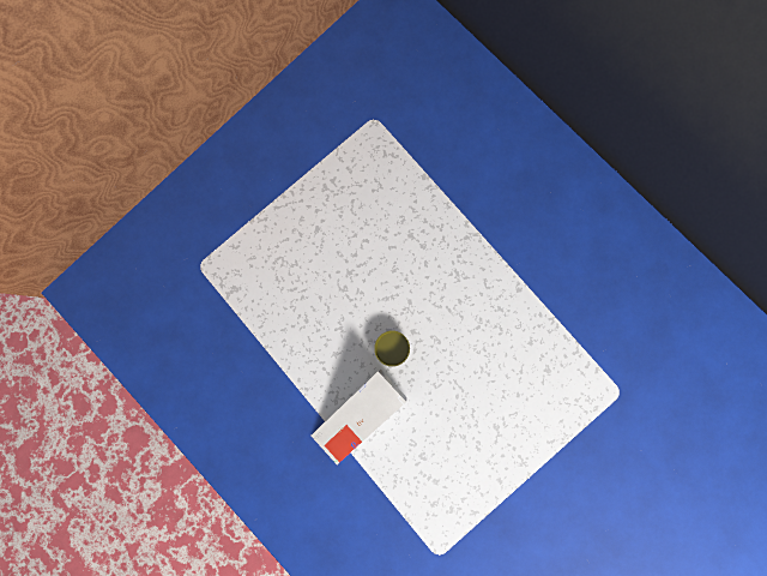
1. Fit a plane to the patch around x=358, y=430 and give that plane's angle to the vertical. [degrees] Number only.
69
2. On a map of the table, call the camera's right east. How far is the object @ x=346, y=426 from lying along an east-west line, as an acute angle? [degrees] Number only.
43
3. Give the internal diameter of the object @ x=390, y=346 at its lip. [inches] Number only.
2
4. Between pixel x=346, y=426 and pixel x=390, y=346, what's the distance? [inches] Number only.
6
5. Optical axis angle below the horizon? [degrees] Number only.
83
